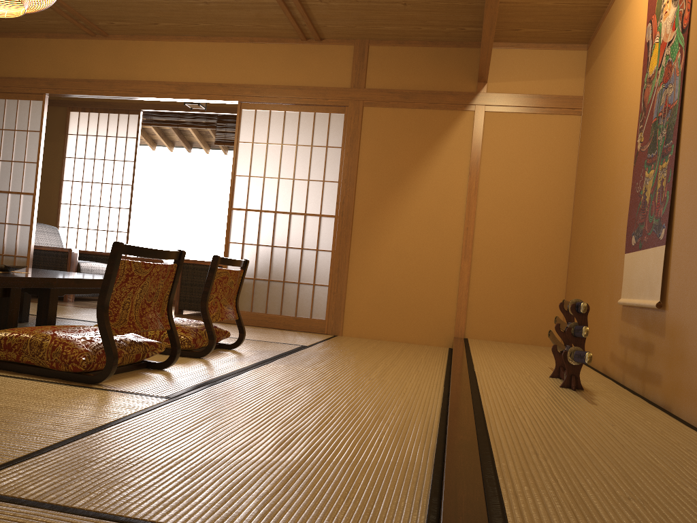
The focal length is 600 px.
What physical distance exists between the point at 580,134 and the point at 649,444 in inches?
138

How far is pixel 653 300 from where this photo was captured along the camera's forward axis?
2553 millimetres

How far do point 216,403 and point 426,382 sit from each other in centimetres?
125

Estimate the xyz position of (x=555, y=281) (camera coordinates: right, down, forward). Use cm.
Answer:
(164, 6, 477)

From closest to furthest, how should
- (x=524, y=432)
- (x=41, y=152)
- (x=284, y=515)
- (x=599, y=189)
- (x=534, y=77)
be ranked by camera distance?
1. (x=284, y=515)
2. (x=524, y=432)
3. (x=599, y=189)
4. (x=534, y=77)
5. (x=41, y=152)

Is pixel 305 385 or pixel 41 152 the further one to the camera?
pixel 41 152

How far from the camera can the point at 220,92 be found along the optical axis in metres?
5.29

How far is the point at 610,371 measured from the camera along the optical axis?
10.6ft

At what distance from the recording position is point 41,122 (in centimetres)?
563

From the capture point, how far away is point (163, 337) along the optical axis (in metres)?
3.15

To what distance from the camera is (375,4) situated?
14.5 ft

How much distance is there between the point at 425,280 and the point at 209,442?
346 centimetres

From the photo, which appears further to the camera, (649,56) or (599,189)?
(599,189)

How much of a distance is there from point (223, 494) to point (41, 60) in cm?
561

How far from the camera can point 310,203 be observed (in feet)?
32.4

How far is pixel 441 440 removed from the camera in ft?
6.29

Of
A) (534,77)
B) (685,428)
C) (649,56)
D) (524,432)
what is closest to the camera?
(524,432)

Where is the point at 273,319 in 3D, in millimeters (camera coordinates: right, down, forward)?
(-646, 396, 5187)

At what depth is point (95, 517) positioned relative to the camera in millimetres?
1124

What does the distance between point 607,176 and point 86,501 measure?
3.44 metres

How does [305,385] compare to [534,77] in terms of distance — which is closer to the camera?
[305,385]

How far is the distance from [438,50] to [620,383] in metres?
3.16

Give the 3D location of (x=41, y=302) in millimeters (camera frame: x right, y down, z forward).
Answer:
(-1592, 147, 3127)
